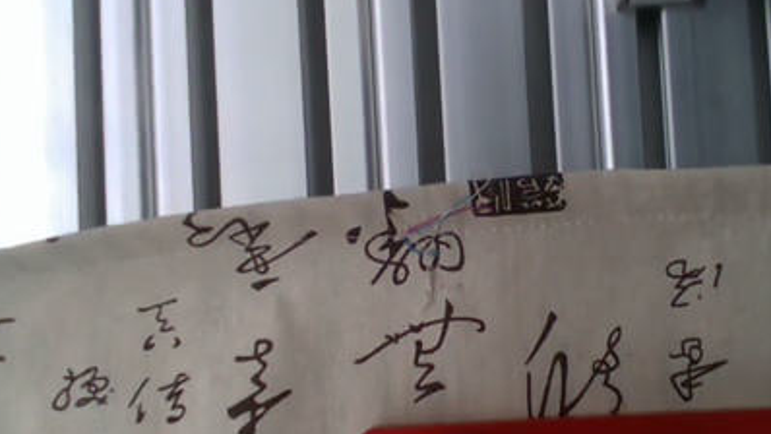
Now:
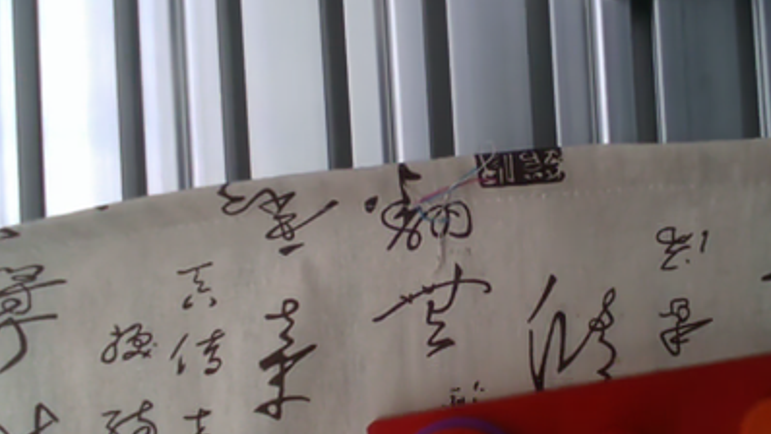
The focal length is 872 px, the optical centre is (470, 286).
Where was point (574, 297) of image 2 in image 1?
[576, 336]
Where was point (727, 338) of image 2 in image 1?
[743, 381]
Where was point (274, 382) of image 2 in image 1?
[244, 432]
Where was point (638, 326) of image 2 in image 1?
[646, 368]
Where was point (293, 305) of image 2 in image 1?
[266, 345]
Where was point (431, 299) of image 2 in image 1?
[418, 338]
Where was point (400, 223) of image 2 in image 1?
[385, 256]
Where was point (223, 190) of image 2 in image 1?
[189, 220]
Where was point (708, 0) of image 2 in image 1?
[719, 14]
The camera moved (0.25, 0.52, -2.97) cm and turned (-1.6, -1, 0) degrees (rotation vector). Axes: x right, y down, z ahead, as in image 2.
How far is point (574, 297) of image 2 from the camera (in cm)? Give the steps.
Same point in image 1: (576, 336)
Lens distortion: small
Corrected for the turn = (576, 336) rotated by (1.6, 1, 0) degrees = (591, 312)
Disparity in x = 591 - 574 = 17 px
Pixels from centre = 591 - 470 = 121 px
Depth = (focal length * move right - pixels from centre * move ahead) / disparity = (872 * 0.25 - 121 * (-2.97)) / 17 = (218 - (-359.37)) / 17 = 577.37 / 17 = 34.0 cm
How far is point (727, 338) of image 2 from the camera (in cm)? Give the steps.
Same point in image 1: (743, 381)
Lens distortion: small
Corrected for the turn = (743, 381) rotated by (1.6, 1, 0) degrees = (759, 357)
Disparity in x = 759 - 727 = 32 px
Pixels from centre = 759 - 470 = 289 px
Depth = (focal length * move right - pixels from centre * move ahead) / disparity = (872 * 0.25 - 289 * (-2.97)) / 32 = (218 - (-858.33)) / 32 = 1076.33 / 32 = 33.6 cm
